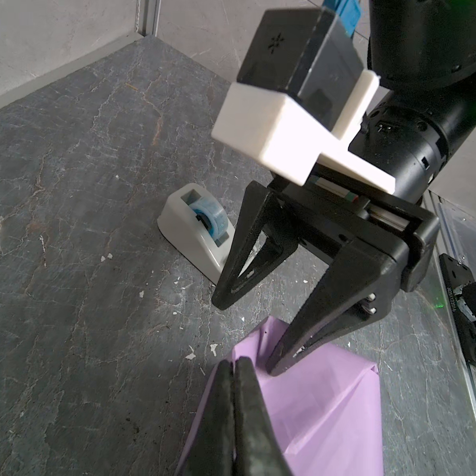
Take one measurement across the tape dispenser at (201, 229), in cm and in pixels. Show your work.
True size ~ 7.1 cm
Opposite edges: (180, 252), (223, 208)
Size in pixels = sqrt((223 - 180)**2 + (252 - 208)**2) = 62 px
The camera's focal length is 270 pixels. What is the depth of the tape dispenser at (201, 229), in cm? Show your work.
Distance = focal length * true size / size in pixels = 270 * 7.1 / 62 = 30.9 cm
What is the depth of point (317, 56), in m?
0.075
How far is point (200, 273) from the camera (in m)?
0.309
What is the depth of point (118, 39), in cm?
52.5
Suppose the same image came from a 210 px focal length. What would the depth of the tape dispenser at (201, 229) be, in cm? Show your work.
Distance = focal length * true size / size in pixels = 210 * 7.1 / 62 = 24.0 cm
